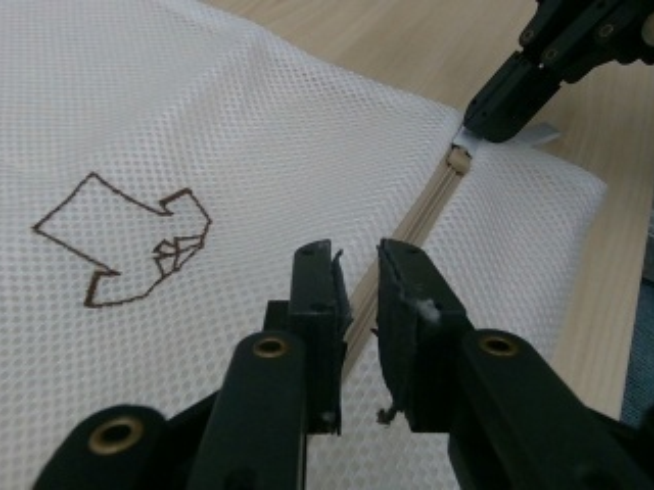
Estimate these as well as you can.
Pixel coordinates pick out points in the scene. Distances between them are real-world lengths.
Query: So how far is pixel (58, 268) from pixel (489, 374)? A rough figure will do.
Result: 0.16 m.
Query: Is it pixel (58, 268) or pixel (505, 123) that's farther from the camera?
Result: Pixel (505, 123).
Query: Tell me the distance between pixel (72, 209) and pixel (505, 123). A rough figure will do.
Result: 0.20 m.
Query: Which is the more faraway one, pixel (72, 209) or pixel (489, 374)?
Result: Pixel (72, 209).
